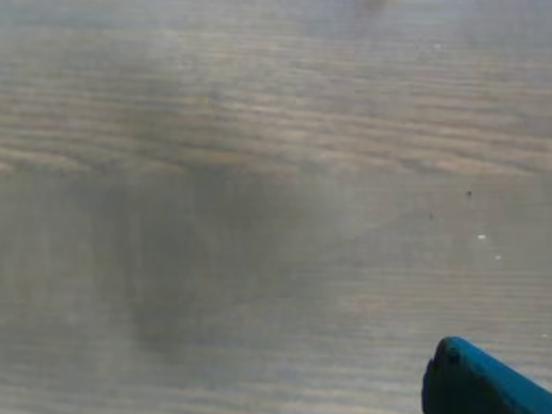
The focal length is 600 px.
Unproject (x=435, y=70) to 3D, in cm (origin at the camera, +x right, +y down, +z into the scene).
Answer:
(13.4, -11.8, 53.2)

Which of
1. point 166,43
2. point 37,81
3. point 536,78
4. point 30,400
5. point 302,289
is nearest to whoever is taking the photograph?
point 30,400

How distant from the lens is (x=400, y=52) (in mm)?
536

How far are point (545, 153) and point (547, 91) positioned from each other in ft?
0.211

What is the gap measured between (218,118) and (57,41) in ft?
0.523

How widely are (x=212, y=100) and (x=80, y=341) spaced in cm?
21.6

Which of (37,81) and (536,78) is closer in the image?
(37,81)

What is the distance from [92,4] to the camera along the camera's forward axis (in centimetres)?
51.2

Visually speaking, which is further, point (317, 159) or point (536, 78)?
point (536, 78)

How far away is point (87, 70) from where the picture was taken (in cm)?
48.2

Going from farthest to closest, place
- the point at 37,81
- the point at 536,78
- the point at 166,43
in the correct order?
1. the point at 536,78
2. the point at 166,43
3. the point at 37,81

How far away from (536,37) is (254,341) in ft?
1.238

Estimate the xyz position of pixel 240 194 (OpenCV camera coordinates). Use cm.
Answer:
(-2.9, -1.0, 45.6)

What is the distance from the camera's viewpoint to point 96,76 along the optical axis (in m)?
0.480

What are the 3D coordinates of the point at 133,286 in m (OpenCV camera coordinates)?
(-0.101, 0.055, 0.414)

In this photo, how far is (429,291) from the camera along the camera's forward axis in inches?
17.62

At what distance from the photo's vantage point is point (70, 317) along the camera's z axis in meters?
0.398

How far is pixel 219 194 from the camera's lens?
1.488 feet

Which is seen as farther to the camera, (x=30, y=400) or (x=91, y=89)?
(x=91, y=89)

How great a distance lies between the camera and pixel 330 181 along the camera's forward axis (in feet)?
1.549

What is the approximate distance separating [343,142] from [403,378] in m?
0.180

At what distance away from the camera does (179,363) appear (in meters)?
0.399

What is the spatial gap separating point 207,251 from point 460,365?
0.350 m
